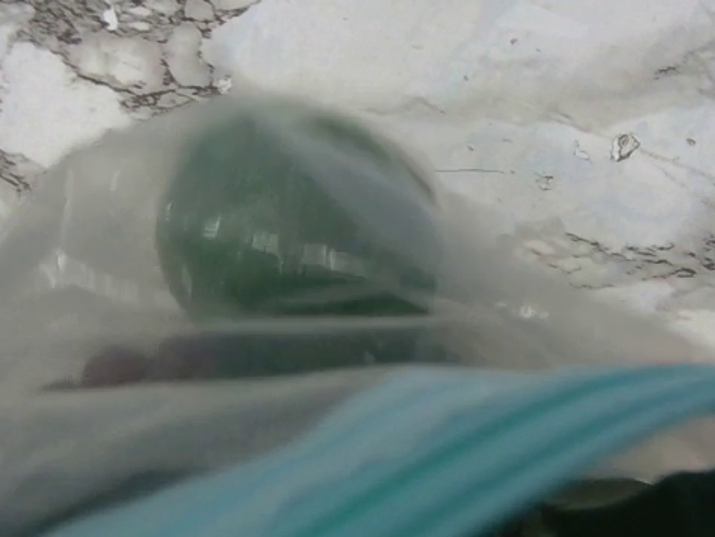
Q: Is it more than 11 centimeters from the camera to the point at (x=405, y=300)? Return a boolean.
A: true
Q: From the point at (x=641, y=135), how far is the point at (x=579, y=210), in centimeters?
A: 2.8 centimeters
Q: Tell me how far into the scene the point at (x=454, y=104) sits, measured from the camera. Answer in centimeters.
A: 18.8 centimeters
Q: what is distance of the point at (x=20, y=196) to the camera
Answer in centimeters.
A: 22.3 centimeters
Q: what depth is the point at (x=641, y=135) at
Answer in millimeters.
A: 174 millimeters
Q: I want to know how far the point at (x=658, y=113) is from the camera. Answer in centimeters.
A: 17.3 centimeters
